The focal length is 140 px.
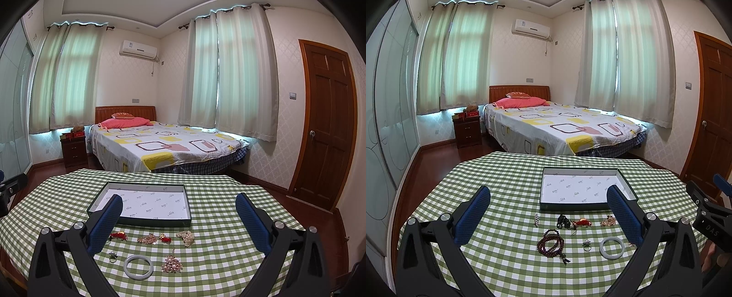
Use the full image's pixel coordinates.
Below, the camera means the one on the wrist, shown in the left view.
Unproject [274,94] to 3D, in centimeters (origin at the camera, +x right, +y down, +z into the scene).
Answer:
(113.6, -74.1, 123.9)

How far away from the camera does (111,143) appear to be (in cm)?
117.8

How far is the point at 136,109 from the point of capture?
279.9 centimetres

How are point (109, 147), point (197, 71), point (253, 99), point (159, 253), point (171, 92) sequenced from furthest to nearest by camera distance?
point (171, 92) → point (197, 71) → point (253, 99) → point (109, 147) → point (159, 253)

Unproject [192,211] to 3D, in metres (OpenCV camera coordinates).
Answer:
(0.052, 0.188, 0.459)

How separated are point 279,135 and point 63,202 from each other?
6.537 feet

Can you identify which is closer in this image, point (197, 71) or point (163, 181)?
point (163, 181)

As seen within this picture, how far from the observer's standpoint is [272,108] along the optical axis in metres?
1.282

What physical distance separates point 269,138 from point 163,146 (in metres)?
1.242

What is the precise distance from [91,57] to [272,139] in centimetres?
322.3

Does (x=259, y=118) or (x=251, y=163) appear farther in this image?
(x=251, y=163)

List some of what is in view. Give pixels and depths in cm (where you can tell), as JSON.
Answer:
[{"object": "pale jade bangle", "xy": [138, 266]}, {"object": "red knot charm", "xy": [118, 236], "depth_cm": 31.3}, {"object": "small ring", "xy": [113, 256]}, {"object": "wooden door", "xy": [327, 128]}, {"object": "open dark green box", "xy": [142, 221], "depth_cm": 36.3}]

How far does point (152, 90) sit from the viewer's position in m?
2.968

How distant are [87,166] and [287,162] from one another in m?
2.867

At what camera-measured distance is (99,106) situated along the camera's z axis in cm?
226.5

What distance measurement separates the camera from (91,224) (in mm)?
68

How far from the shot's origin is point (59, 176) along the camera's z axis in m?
0.591

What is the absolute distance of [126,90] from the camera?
257.7 cm
